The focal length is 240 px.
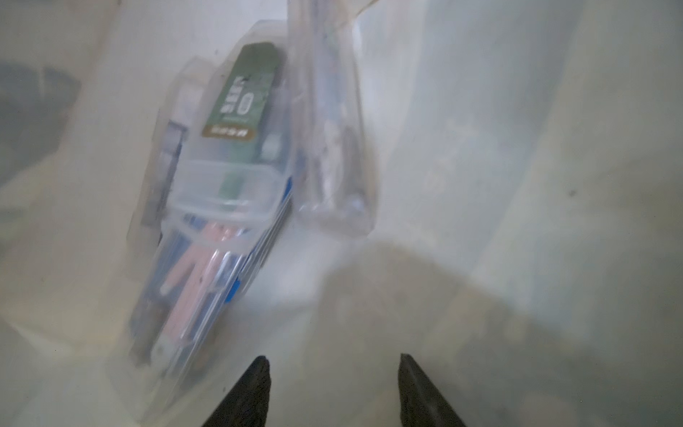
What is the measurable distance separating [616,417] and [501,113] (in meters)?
0.103

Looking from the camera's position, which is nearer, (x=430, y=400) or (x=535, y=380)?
(x=430, y=400)

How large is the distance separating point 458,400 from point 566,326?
1.86 inches

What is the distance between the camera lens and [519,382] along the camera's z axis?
0.295 feet

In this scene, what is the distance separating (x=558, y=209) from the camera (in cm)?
9.5

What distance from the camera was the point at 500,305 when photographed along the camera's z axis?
0.323ft

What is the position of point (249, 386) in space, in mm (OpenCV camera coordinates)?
(-29, 50, 72)

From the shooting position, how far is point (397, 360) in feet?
0.387

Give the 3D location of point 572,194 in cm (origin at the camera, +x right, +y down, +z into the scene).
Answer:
(8.5, -0.6, 9.4)

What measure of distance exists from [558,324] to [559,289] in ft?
0.038

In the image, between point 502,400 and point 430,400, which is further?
point 502,400

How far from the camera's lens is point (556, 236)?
9.5cm

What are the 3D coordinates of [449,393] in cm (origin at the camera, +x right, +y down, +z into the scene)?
(4.4, 6.8, 9.7)

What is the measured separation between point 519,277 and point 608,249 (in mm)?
27

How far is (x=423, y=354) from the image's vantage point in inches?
4.17

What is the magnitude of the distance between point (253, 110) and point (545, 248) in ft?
0.423

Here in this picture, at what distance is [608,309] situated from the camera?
85mm

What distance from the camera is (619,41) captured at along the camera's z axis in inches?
3.75

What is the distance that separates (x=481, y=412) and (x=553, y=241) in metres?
0.067

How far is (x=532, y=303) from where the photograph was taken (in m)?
0.094
